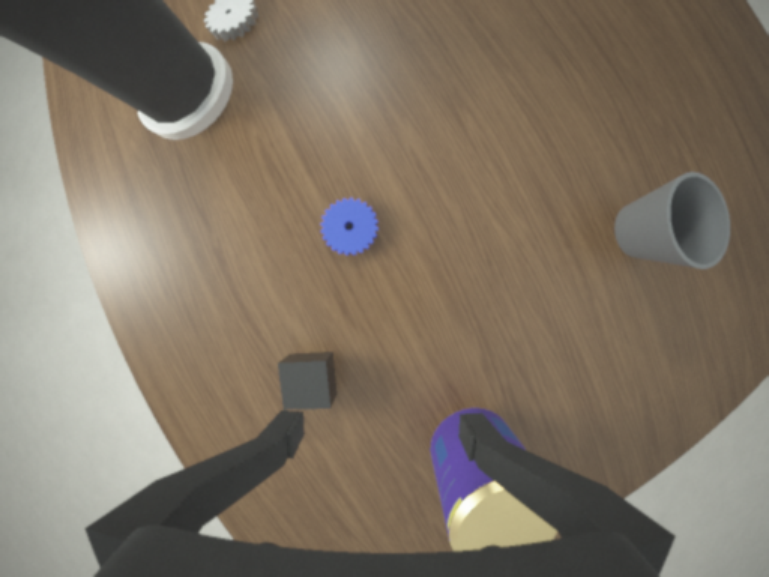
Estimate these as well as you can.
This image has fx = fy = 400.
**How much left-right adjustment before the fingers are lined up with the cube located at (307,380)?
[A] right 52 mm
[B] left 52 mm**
[B]

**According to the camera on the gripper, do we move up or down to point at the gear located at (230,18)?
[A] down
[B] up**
[B]

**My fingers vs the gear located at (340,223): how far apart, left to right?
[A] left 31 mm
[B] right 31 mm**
[A]

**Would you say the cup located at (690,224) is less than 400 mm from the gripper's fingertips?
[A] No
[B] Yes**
[B]

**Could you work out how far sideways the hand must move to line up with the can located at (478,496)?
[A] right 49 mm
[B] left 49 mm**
[A]

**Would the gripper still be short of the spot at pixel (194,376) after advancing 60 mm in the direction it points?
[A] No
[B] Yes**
[B]

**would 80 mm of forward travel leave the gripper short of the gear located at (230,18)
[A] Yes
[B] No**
[A]

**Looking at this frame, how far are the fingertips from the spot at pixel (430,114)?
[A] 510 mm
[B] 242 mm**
[B]

